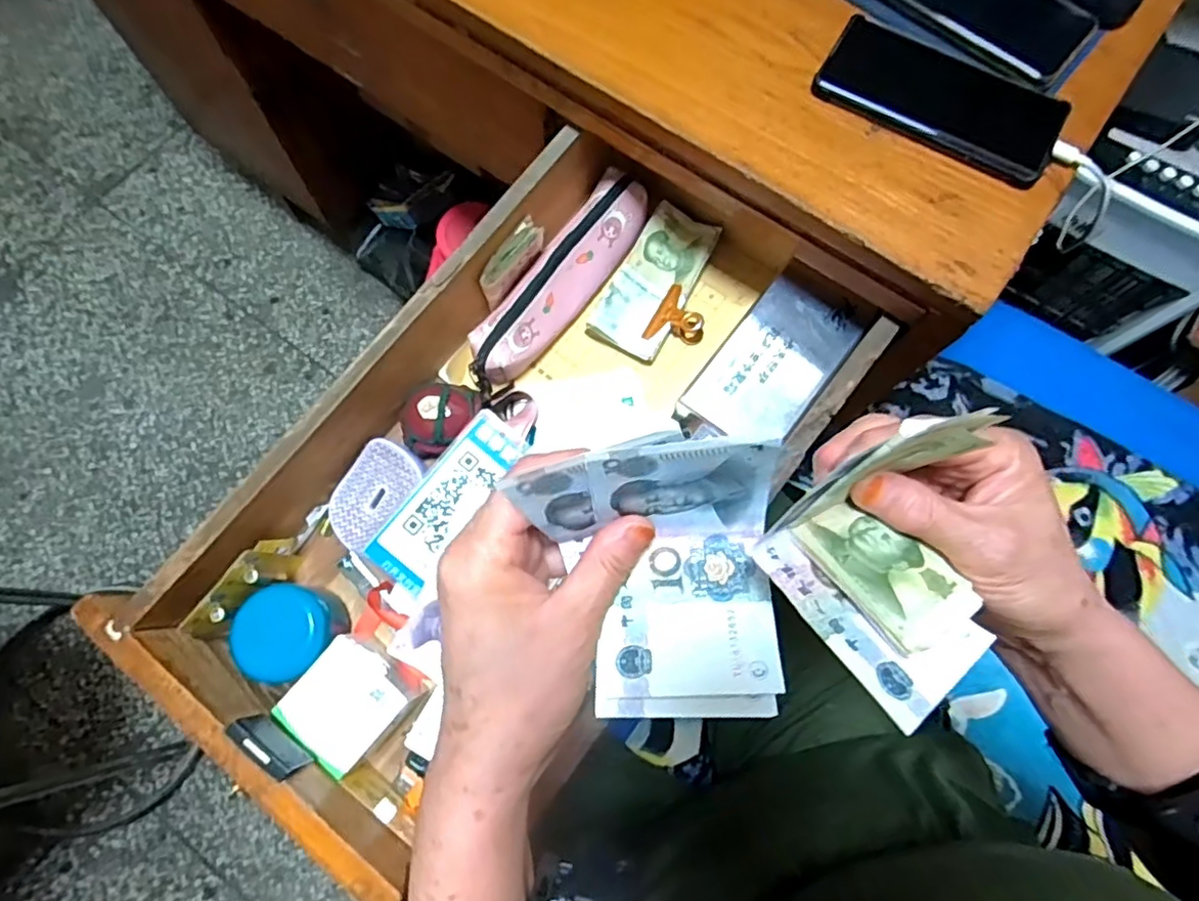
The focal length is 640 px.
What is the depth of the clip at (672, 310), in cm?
55.3
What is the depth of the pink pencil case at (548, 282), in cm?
55.2
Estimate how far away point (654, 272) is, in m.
0.546
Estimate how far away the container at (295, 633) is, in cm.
49.8
